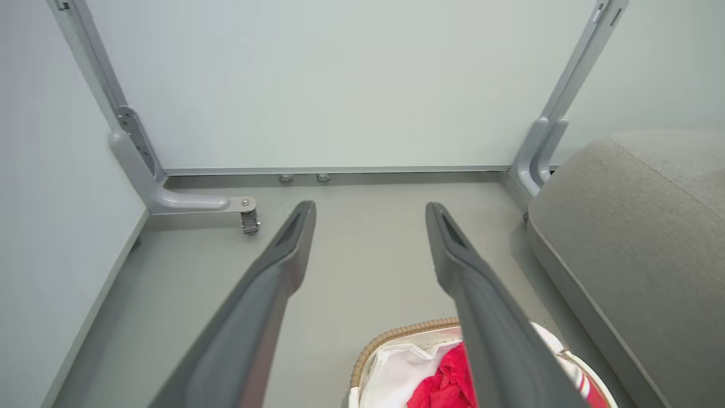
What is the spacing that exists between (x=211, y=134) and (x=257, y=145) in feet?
0.304

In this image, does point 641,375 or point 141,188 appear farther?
point 141,188

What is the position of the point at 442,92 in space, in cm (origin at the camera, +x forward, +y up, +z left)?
(59.6, 22.2, -17.2)

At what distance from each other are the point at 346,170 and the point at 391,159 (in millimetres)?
116

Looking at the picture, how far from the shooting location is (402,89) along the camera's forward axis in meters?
0.578

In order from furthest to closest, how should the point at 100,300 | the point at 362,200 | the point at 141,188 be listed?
the point at 362,200
the point at 141,188
the point at 100,300

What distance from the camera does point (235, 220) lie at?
2.038ft

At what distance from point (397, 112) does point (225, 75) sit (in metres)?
0.348

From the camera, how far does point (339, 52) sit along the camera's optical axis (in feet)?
1.667

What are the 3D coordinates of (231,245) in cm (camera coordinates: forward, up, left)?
(57.7, -10.5, 27.2)

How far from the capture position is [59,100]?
0.323m

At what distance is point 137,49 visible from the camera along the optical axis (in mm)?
443

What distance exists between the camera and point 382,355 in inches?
13.22

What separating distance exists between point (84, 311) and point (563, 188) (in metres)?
0.781

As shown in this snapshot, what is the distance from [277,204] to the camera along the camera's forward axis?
0.675 metres

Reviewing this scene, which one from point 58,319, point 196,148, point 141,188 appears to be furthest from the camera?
point 196,148

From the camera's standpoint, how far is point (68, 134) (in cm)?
34.0

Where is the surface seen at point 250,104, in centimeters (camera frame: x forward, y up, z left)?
(54.5, 17.9, 22.1)

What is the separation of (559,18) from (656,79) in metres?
0.376

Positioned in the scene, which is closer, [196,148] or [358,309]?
[358,309]

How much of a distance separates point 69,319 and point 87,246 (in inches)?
3.82

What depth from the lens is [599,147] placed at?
1.487ft

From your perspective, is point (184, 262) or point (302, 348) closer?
point (302, 348)
